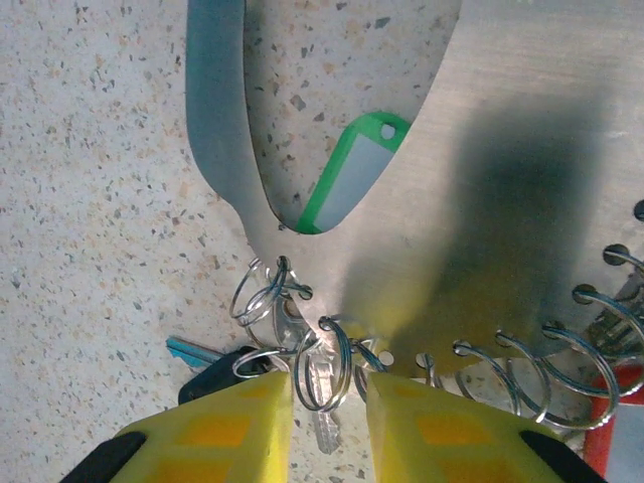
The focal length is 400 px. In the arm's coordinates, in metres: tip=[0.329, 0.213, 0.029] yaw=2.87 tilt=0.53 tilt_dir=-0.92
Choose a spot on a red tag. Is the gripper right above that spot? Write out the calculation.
Red tag: pixel (619, 413)
Where the gripper would land: (348, 371)
Gap right in the image ≈ 0.060 m
Gap up in the image ≈ -0.001 m
Image right, in the arm's axes = (cos(yaw), sin(yaw)) = (cos(2.87), sin(2.87)) = (-0.963, 0.268)
Image up, in the arm's axes = (-sin(yaw), cos(yaw)) = (-0.268, -0.963)
Move = gap right * image right + gap up * image up = 0.060 * (-0.963, 0.268) + (-0.001) * (-0.268, -0.963) = (-0.058, 0.017) m
Goal = tip + move = (0.329, 0.213) + (-0.058, 0.017) = (0.271, 0.230) m
Distance to move = sqrt((-0.058)^2 + 0.017^2) = 0.060 m
Lined up (within 0.02 m)? 0.060 >= 0.02, so no
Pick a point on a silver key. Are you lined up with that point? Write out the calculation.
Silver key: pixel (325, 428)
Where the gripper would land: (348, 371)
Gap right in the image ≈ -0.012 m
Gap up in the image ≈ -0.025 m
Image right, in the arm's axes = (cos(yaw), sin(yaw)) = (cos(2.87), sin(2.87)) = (-0.963, 0.268)
Image up, in the arm's axes = (-sin(yaw), cos(yaw)) = (-0.268, -0.963)
Move = gap right * image right + gap up * image up = -0.012 * (-0.963, 0.268) + (-0.025) * (-0.268, -0.963) = (0.018, 0.021) m
Goal = tip + move = (0.329, 0.213) + (0.018, 0.021) = (0.347, 0.234) m
Distance to move = sqrt(0.018^2 + 0.021^2) = 0.028 m
Lined up (within 0.02 m)? 0.028 >= 0.02, so no
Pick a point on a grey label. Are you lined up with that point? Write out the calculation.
Grey label: pixel (352, 176)
Where the gripper would land: (348, 371)
Gap right in the image ≈ -0.001 m
Gap up in the image ≈ 0.051 m
Image right, in the arm's axes = (cos(yaw), sin(yaw)) = (cos(2.87), sin(2.87)) = (-0.963, 0.268)
Image up, in the arm's axes = (-sin(yaw), cos(yaw)) = (-0.268, -0.963)
Move = gap right * image right + gap up * image up = -0.001 * (-0.963, 0.268) + 0.051 * (-0.268, -0.963) = (-0.013, -0.049) m
Goal = tip + move = (0.329, 0.213) + (-0.013, -0.049) = (0.316, 0.164) m
Distance to move = sqrt((-0.013)^2 + (-0.049)^2) = 0.051 m
Lined up (within 0.02 m)? 0.051 >= 0.02, so no
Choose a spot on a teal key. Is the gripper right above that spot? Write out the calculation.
Teal key: pixel (192, 350)
Where the gripper would land: (348, 371)
Gap right in the image ≈ -0.063 m
Gap up in the image ≈ -0.009 m, ignoring height (the point only appears above the landing spot because of the viewpoint)
Image right, in the arm's axes = (cos(yaw), sin(yaw)) = (cos(2.87), sin(2.87)) = (-0.963, 0.268)
Image up, in the arm's axes = (-sin(yaw), cos(yaw)) = (-0.268, -0.963)
Move = gap right * image right + gap up * image up = -0.063 * (-0.963, 0.268) + (-0.009) * (-0.268, -0.963) = (0.063, -0.008) m
Goal = tip + move = (0.329, 0.213) + (0.063, -0.008) = (0.392, 0.205) m
Distance to move = sqrt(0.063^2 + (-0.008)^2) = 0.064 m
Lined up (within 0.02 m)? 0.064 >= 0.02, so no
